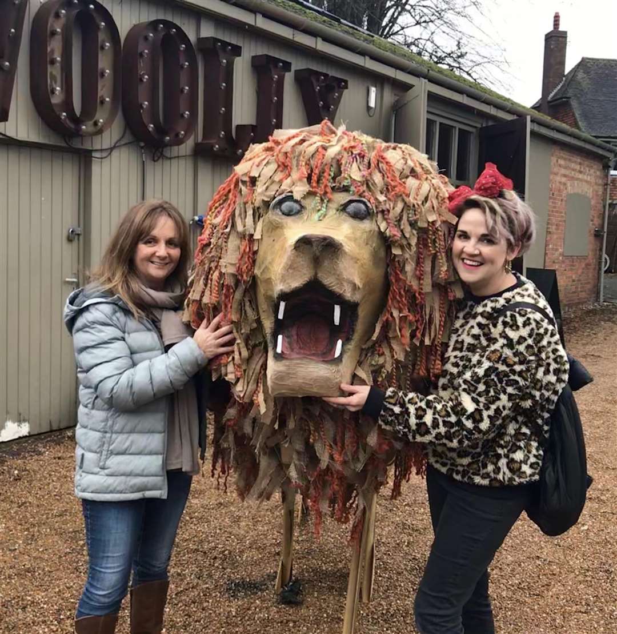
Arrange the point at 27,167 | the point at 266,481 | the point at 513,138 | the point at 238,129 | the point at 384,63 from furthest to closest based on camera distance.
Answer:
1. the point at 513,138
2. the point at 384,63
3. the point at 238,129
4. the point at 27,167
5. the point at 266,481

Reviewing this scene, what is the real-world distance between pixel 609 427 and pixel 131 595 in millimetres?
5080

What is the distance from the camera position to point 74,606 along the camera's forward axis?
2963 mm

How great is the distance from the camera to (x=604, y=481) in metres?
4.82

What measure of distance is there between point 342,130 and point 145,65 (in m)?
3.61

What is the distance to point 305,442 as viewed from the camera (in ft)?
7.18

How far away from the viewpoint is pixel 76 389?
5.40m

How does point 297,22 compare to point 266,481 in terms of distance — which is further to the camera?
point 297,22

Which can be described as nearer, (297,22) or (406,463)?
(406,463)

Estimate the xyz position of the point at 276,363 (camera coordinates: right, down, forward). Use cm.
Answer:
(-9, 13, 182)

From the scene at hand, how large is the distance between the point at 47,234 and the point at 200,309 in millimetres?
3358

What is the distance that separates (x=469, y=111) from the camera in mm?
9875

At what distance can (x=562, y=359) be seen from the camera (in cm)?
189

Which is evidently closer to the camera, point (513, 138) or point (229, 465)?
point (229, 465)

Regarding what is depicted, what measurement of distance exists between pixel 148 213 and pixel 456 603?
155 centimetres

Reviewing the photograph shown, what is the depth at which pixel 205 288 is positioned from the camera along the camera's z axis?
2.10 m

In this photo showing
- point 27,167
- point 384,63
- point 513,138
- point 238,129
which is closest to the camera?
point 27,167

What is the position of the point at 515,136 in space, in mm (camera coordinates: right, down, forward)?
(2868, -2492, 9219)

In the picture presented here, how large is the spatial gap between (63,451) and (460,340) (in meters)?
3.79

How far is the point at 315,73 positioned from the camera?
664 centimetres

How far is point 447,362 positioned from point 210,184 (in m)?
4.49

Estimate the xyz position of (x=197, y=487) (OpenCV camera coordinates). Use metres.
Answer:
(-0.74, 1.14, 4.43)

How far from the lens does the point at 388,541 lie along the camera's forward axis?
3764 mm
